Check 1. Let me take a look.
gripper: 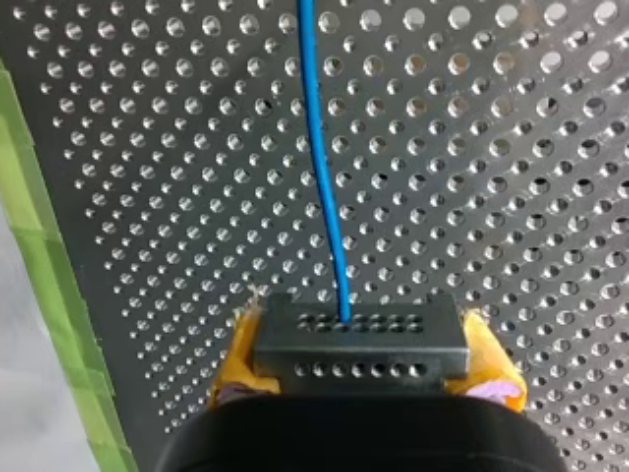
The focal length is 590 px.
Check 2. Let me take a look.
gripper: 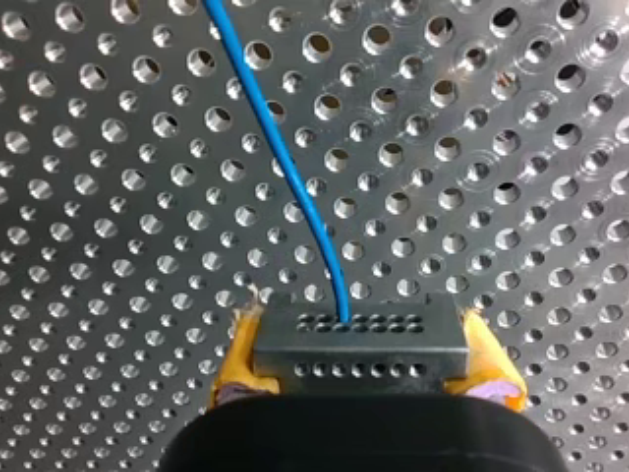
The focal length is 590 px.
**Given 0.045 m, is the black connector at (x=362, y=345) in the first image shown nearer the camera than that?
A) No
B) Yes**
A) No

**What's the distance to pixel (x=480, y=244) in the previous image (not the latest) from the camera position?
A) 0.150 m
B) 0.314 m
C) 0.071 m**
B) 0.314 m

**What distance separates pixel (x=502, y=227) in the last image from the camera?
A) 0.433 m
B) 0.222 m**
B) 0.222 m

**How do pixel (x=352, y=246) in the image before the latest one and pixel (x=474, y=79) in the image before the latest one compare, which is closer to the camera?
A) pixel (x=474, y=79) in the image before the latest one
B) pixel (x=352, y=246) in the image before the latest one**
A) pixel (x=474, y=79) in the image before the latest one

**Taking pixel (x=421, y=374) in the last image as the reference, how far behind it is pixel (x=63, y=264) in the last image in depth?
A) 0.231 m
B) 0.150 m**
B) 0.150 m

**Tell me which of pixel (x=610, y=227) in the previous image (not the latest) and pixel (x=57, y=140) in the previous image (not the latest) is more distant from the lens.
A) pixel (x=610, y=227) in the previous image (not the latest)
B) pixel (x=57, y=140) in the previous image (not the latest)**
B) pixel (x=57, y=140) in the previous image (not the latest)

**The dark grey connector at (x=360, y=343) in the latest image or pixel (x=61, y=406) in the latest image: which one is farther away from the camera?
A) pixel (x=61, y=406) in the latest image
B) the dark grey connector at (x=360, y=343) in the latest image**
A) pixel (x=61, y=406) in the latest image

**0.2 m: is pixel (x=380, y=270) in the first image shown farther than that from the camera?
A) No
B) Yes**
B) Yes

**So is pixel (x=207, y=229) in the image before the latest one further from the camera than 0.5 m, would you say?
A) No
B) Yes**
A) No

